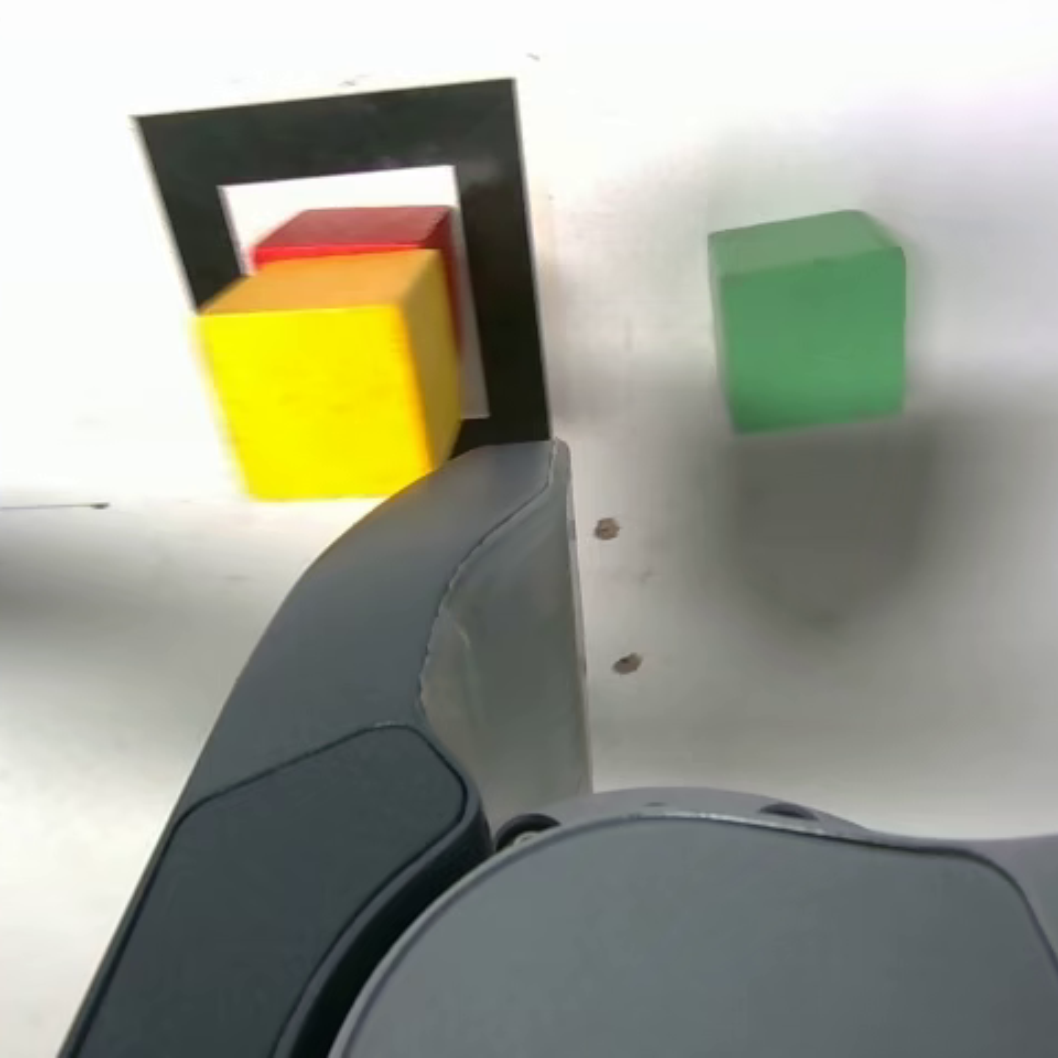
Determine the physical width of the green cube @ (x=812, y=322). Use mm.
about 42 millimetres
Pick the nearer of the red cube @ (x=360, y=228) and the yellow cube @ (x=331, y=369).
the yellow cube
